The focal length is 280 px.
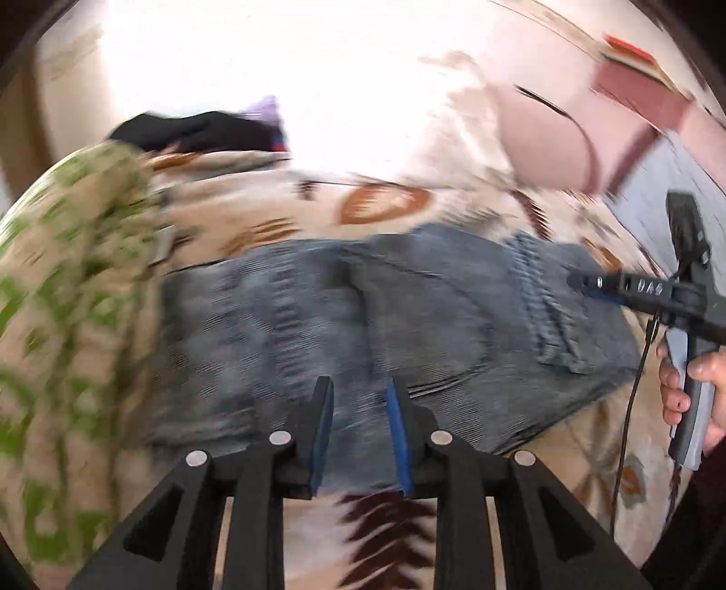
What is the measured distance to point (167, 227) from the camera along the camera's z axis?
0.298 m

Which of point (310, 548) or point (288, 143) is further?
point (288, 143)

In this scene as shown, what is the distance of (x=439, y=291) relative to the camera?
0.755 feet

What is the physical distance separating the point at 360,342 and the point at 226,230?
24.7 centimetres

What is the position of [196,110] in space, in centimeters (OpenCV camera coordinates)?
(-43.9, -54.6, 51.3)

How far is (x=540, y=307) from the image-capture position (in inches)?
9.37

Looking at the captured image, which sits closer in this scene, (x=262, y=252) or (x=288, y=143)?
(x=262, y=252)

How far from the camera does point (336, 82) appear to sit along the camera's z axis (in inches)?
12.50

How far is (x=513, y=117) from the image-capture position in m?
0.422

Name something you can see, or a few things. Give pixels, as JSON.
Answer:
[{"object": "green-patterned cream cloth", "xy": [68, 318]}]

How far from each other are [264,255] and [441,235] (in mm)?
187

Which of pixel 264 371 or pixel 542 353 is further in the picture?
pixel 542 353

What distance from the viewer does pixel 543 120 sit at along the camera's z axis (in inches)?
17.07

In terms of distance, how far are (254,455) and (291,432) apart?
0.048ft

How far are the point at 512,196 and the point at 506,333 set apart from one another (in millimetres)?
351

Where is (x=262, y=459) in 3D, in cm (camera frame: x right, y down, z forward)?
(-2.6, 4.0, 6.5)

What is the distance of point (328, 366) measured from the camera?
0.155 metres

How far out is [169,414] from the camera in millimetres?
124
